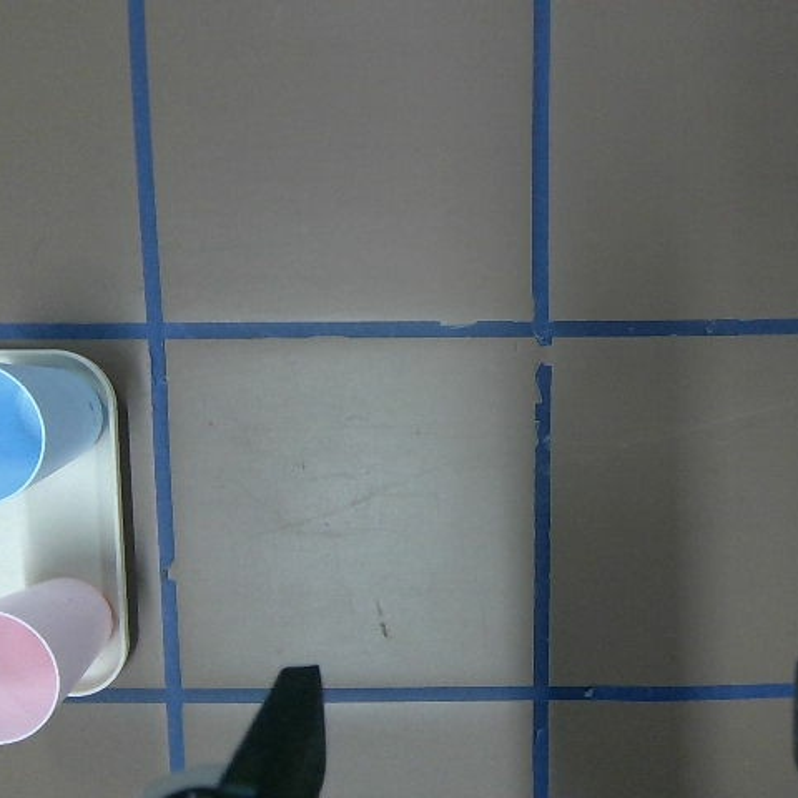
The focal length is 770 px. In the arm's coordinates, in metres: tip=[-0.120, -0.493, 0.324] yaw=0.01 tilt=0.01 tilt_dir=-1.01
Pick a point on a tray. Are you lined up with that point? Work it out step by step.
Tray: pixel (60, 527)
Where the gripper would land: (511, 432)
Error right in the picture ≈ -0.288 m
Error up in the picture ≈ -0.059 m
Picture right, in the arm's axes = (cos(yaw), sin(yaw)) = (cos(0.01), sin(0.01)) = (1.000, 0.010)
Picture up, in the arm's axes = (-sin(yaw), cos(yaw)) = (-0.010, 1.000)
Move = error right * picture right + error up * picture up = -0.288 * (1.000, 0.010) + (-0.059) * (-0.010, 1.000) = (-0.287, -0.062) m
Target = tip + move = (-0.120, -0.493) + (-0.287, -0.062) = (-0.407, -0.555) m
Distance to move = sqrt((-0.287)^2 + (-0.062)^2) = 0.294 m
Lined up (within 0.02 m)? 0.294 >= 0.02, so no
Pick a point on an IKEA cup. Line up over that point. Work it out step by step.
IKEA cup: pixel (30, 644)
Where the gripper would land: (511, 432)
Error right in the picture ≈ -0.283 m
Error up in the picture ≈ -0.115 m
Picture right, in the arm's axes = (cos(yaw), sin(yaw)) = (cos(0.01), sin(0.01)) = (1.000, 0.010)
Picture up, in the arm's axes = (-sin(yaw), cos(yaw)) = (-0.010, 1.000)
Move = error right * picture right + error up * picture up = -0.283 * (1.000, 0.010) + (-0.115) * (-0.010, 1.000) = (-0.282, -0.118) m
Target = tip + move = (-0.120, -0.493) + (-0.282, -0.118) = (-0.402, -0.611) m
Distance to move = sqrt((-0.282)^2 + (-0.118)^2) = 0.306 m
Lined up before the move (within 0.02 m)? 0.306 >= 0.02, so no
